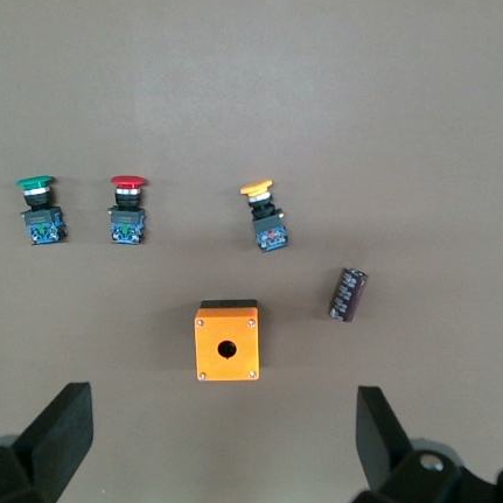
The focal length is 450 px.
The forward offset of the red-capped button from the gripper's fingertips along the approach axis is thirty-seven centimetres.
The forward offset of the orange box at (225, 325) from the gripper's fingertips along the approach axis is thirty-four centimetres.
In the photo, the orange box is found to the left of the gripper.
Relative to the jaws, the side-to-side position of the red-capped button is fourteen centimetres to the left.
